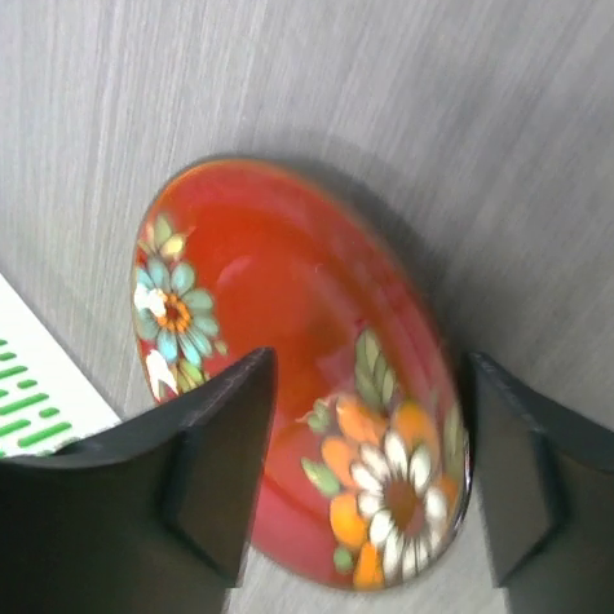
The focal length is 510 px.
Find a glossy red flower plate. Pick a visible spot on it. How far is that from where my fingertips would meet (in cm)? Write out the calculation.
Where the fingertips would meet: at (367, 364), depth ≈ 14.9 cm
Glossy red flower plate: at (252, 259), depth ≈ 16.4 cm
Forward = object depth - fingertip depth = 16.4 - 14.9 = 1.5 cm
Right of the fingertips ≈ -3.7 cm
Down from the fingertips ≈ -3.2 cm
Straight-line distance = sqrt(forward^2 + right^2 + down^2) = sqrt(1.5^2 + (-3.7)^2 + (-3.2)^2) = 5.1 cm
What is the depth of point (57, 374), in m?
0.292
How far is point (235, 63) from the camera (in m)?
0.176
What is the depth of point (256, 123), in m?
0.177
